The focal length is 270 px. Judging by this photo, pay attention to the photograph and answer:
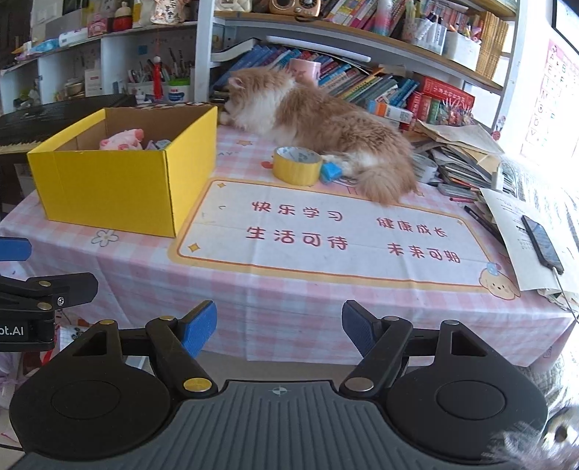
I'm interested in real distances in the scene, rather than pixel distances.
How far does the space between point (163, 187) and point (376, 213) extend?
0.323 meters

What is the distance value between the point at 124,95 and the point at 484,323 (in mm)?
1056

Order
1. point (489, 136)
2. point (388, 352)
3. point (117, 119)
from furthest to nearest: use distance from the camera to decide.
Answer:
point (489, 136), point (117, 119), point (388, 352)

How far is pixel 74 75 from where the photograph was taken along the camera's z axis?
82.3cm

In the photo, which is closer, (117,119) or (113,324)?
(113,324)

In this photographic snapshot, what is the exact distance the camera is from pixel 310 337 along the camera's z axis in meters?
0.330

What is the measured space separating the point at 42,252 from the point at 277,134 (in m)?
0.538

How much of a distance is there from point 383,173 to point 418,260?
20.4 cm

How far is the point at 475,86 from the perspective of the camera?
767 mm

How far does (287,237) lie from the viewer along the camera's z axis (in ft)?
1.162

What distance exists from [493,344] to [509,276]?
122 mm

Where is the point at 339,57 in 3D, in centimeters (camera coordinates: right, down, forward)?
(15.2, -52.0, 67.7)

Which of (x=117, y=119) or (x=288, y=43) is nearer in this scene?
(x=117, y=119)

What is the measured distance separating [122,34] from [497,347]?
1313 millimetres

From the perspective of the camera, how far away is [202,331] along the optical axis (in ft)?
0.342

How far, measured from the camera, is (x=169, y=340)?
0.073 metres

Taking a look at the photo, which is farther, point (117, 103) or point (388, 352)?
point (117, 103)

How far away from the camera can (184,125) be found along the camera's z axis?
1.382 ft

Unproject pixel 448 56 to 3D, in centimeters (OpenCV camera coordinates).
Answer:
(45.6, -50.7, 56.1)

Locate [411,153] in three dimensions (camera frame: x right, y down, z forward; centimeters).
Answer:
(27.9, -18.5, 56.3)

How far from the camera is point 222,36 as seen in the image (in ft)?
2.528

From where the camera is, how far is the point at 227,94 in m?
0.719

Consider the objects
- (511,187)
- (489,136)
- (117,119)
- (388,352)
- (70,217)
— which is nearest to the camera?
(388,352)
